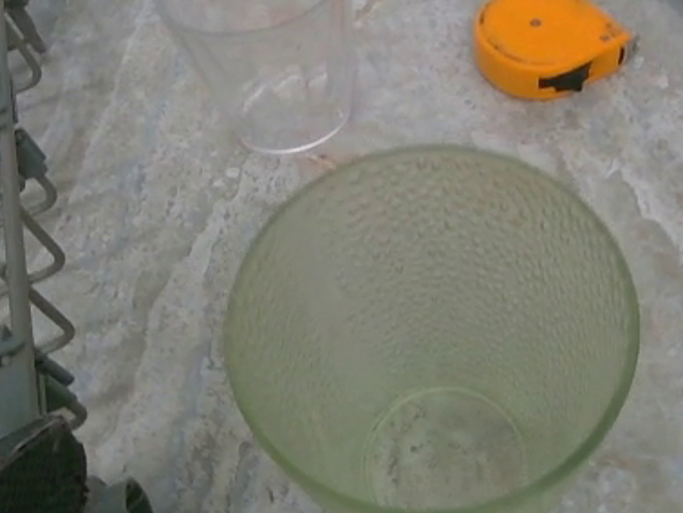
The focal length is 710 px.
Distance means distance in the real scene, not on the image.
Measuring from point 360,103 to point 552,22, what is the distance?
0.09 meters

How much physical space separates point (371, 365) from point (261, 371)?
72mm

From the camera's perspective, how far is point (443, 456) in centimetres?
23.4

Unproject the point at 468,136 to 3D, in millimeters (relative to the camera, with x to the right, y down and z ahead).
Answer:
(55, -52, 302)

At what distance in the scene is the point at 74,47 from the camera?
37.1cm

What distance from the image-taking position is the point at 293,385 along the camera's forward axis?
17.3 cm

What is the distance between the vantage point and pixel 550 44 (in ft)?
0.97

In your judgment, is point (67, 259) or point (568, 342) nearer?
point (568, 342)

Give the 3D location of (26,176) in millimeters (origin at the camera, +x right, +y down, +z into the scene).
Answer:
(-105, -27, 244)

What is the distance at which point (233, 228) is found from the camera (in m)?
0.29

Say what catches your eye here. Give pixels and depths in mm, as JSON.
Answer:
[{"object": "pale green cup", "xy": [429, 304], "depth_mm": 201}]

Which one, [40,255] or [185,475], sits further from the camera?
[40,255]

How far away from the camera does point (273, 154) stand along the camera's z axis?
0.31 meters

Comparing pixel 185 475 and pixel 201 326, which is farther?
pixel 201 326

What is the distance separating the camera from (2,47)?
9.75 inches

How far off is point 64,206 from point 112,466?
12.0 cm

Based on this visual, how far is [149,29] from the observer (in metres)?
0.37

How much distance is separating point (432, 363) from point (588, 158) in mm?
118
